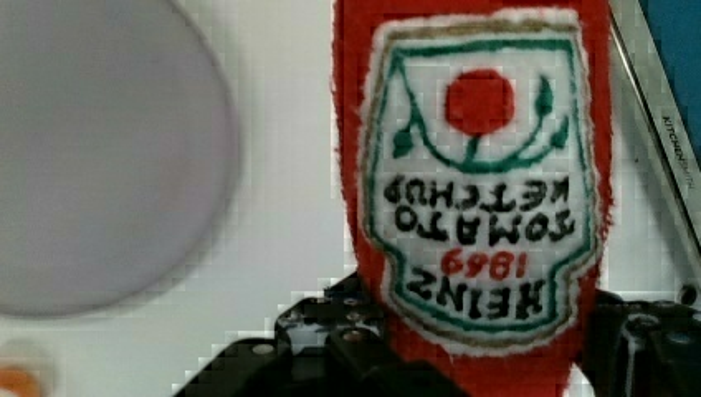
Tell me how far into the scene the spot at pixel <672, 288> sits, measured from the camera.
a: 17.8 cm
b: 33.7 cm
b
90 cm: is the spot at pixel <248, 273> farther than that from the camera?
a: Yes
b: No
b
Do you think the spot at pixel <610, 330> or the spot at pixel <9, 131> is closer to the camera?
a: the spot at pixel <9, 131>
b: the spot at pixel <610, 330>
b
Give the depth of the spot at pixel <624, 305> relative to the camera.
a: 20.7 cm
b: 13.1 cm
b
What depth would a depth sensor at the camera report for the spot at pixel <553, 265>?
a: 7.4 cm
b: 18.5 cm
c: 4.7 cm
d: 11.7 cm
d
